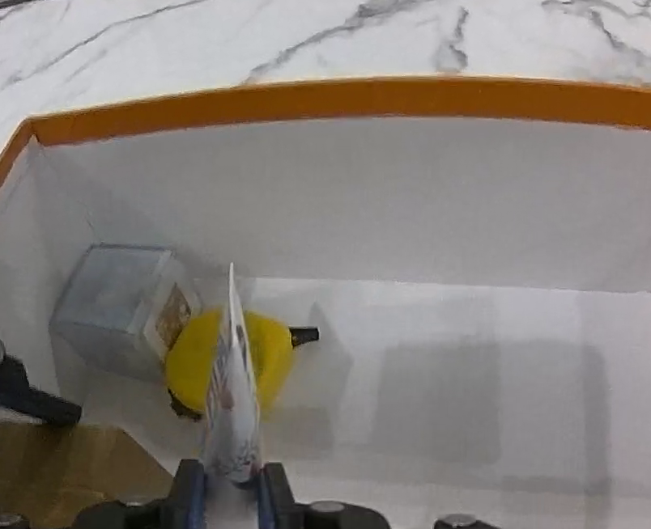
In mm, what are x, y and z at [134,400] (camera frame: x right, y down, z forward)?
(-85, 60, 254)

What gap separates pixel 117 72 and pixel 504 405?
38.3 centimetres

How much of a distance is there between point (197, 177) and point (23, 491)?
136 millimetres

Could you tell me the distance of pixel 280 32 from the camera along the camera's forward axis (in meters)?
0.438

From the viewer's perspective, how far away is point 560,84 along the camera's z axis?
0.586 feet

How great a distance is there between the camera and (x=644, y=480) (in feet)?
0.661

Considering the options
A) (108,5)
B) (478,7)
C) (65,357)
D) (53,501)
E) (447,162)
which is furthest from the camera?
(108,5)

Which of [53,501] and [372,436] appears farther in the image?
[372,436]

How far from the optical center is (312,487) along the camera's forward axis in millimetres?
221

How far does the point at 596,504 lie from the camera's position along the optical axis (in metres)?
0.200

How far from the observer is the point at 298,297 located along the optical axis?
276 mm

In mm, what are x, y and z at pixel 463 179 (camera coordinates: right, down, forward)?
(51, -32, 218)

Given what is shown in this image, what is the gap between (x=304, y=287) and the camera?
0.914ft

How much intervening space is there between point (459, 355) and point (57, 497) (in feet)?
0.545

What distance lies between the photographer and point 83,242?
0.258 metres

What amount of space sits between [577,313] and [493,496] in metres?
0.090

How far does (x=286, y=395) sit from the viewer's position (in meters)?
0.248

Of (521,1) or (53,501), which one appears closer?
(53,501)

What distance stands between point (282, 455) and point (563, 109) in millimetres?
166

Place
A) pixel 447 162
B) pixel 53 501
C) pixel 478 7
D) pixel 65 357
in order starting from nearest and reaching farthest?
1. pixel 53 501
2. pixel 447 162
3. pixel 65 357
4. pixel 478 7

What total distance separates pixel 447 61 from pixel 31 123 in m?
0.269

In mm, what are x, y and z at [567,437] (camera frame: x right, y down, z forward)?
(97, 65, 219)

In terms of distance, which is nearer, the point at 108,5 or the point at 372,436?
the point at 372,436
